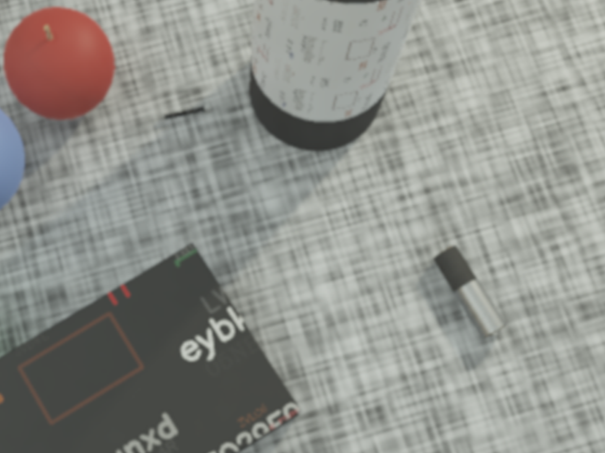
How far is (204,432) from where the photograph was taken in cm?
43.7

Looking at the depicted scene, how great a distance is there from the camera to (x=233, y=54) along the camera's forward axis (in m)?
0.532

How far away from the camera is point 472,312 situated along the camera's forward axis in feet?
1.588

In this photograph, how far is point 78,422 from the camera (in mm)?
433

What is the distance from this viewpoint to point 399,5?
1.272 ft

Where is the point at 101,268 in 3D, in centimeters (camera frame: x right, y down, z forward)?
(-10.9, 2.3, 48.5)

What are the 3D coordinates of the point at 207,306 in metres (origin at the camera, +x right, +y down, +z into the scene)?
(-0.048, 0.040, 0.457)

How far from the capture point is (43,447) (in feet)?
1.404

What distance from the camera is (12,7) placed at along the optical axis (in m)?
0.530

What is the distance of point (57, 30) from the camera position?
0.467 metres

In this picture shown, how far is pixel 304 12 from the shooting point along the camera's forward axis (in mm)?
388
